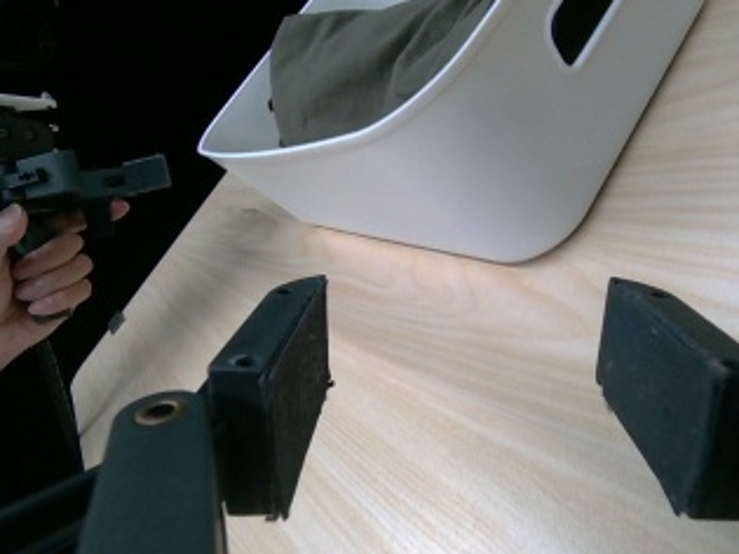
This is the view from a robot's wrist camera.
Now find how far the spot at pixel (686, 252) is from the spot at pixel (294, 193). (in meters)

0.206 meters

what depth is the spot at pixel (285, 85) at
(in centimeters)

36.6 centimeters

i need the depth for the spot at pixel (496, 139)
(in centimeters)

16.9 centimeters

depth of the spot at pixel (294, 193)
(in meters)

0.300 meters

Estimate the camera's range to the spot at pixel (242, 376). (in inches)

2.8 inches

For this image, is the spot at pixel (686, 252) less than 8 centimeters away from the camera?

no

